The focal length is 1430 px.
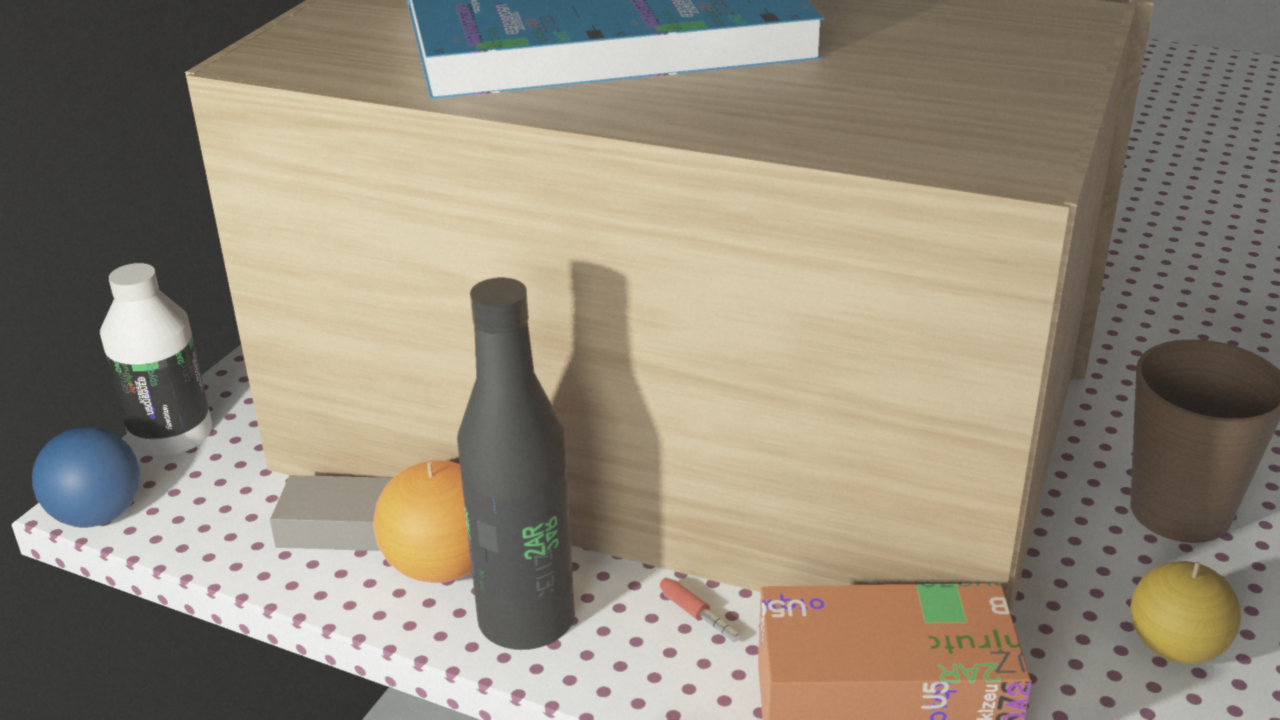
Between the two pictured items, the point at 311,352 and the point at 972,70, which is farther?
the point at 311,352

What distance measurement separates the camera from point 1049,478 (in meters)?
0.981

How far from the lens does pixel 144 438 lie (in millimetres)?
1014

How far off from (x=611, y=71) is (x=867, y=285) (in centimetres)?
20.0

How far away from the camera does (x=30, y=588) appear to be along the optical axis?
1279 millimetres

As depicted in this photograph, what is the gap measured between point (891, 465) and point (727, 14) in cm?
27.9

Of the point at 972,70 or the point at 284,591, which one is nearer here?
the point at 972,70

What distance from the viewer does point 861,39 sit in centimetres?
87.2

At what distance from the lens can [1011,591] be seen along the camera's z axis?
0.823 metres

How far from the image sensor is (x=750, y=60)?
0.839 m

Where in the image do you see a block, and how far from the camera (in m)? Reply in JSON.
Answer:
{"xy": [327, 513], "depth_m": 0.926}

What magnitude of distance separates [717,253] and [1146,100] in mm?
912

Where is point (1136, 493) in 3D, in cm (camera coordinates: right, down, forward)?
(32.4, 8.7, 93.4)

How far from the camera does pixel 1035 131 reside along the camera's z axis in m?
0.756

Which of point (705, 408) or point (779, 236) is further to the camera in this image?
point (705, 408)

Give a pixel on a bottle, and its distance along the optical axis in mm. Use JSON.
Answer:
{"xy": [154, 365], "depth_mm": 982}

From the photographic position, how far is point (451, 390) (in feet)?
2.950

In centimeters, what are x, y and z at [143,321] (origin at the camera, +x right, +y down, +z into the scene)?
(-33.7, -2.6, 97.2)

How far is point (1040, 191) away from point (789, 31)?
20.5 centimetres
